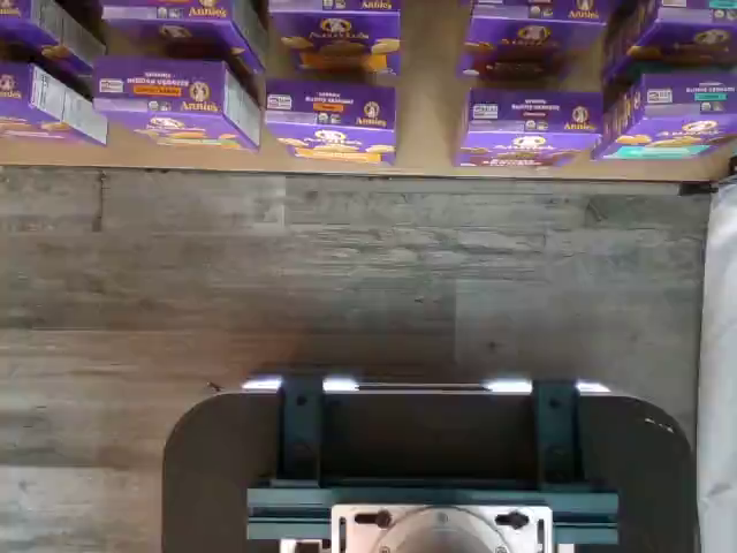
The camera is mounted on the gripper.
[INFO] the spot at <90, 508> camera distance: 102 cm
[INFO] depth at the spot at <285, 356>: 101 cm
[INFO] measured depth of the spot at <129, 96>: 74 cm
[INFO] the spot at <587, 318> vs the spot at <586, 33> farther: the spot at <587, 318>
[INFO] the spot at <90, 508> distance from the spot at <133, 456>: 10 cm
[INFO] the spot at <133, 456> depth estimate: 102 cm
